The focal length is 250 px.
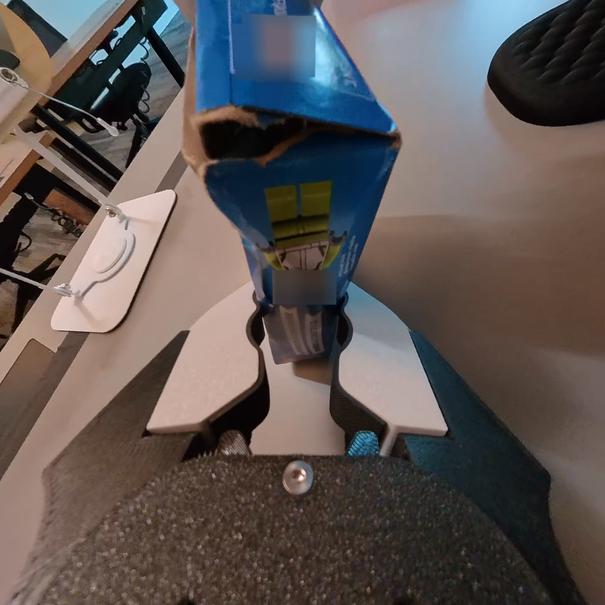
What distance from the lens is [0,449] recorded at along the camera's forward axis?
299 millimetres

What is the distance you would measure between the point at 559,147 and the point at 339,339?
0.229 metres

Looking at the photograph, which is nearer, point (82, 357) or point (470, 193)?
point (470, 193)

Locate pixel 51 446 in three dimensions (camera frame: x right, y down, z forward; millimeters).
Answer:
(-265, 153, 268)

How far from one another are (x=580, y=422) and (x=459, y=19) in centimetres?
41.6

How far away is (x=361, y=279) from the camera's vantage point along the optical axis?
20.6cm

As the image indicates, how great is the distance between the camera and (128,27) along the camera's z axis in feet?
4.981

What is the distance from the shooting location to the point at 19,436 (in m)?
0.296

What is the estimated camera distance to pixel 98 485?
51 mm

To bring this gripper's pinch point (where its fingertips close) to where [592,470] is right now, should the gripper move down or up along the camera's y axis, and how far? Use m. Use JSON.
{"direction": "down", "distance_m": 0.088}

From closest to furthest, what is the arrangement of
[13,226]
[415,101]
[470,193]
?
[470,193] → [415,101] → [13,226]

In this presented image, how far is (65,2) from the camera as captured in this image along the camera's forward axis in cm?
317.6

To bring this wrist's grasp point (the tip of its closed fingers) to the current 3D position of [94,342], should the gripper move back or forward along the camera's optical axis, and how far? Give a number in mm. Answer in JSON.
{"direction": "forward", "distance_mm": 170}

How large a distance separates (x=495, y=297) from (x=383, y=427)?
0.149m

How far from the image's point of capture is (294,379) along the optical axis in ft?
0.638

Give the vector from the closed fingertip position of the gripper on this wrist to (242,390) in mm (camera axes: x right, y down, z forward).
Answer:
(-15, 34, -74)

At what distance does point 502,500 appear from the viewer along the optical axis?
0.050m

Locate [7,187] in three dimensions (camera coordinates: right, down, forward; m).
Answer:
(-1.238, -0.483, 1.064)

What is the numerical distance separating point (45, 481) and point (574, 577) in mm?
385

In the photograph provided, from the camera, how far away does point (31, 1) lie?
9.335ft

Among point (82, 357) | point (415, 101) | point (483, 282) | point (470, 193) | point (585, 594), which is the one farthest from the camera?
point (82, 357)

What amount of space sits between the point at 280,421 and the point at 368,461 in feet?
0.484

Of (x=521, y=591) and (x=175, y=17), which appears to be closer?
(x=521, y=591)

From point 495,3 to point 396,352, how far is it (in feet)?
1.406

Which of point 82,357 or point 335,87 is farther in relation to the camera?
point 82,357

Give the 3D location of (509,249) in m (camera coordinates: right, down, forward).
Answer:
(0.140, -0.036, 0.172)

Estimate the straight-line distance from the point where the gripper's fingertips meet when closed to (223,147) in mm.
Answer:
97
